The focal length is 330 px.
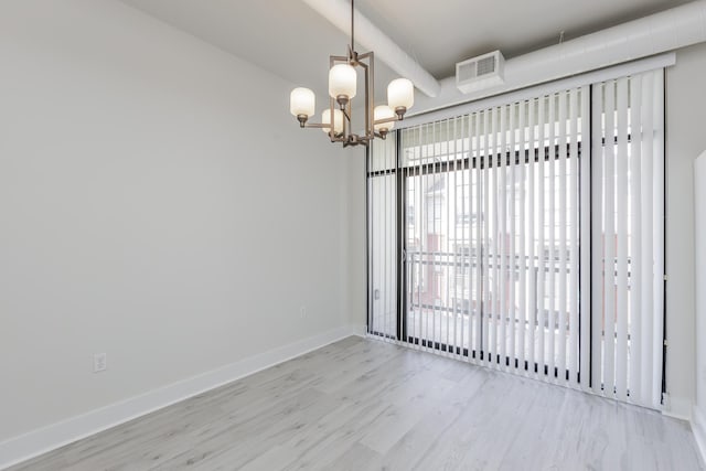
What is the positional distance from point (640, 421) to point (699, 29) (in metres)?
2.83

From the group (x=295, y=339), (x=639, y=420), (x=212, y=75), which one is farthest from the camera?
(x=295, y=339)

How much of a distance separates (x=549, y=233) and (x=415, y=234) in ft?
4.74

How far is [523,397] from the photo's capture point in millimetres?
2820

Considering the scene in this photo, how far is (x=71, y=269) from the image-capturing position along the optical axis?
88.9 inches

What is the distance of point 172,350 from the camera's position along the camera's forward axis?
2777 millimetres

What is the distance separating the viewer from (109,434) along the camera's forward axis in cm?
232

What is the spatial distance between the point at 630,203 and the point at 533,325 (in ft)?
4.35

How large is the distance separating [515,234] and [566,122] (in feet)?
3.58

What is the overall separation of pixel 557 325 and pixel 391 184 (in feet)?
7.76

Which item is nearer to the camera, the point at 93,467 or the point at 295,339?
the point at 93,467

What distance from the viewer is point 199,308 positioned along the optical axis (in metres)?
2.96

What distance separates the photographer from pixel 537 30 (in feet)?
9.04

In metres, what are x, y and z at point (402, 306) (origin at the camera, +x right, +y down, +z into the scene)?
(0.62, 0.90, 4.14)

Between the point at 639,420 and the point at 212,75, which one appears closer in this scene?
the point at 639,420

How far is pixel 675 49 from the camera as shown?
2.48m

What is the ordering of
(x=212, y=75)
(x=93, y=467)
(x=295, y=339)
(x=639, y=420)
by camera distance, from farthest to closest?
(x=295, y=339), (x=212, y=75), (x=639, y=420), (x=93, y=467)

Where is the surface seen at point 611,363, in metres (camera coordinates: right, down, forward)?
(2.19, 1.08, 2.76)

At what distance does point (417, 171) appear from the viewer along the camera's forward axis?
3967 millimetres

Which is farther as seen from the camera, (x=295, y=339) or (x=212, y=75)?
(x=295, y=339)

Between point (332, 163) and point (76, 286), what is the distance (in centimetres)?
297

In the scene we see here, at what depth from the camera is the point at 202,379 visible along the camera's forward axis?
296cm

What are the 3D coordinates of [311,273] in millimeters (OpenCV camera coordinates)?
(-514, 466, 4059)
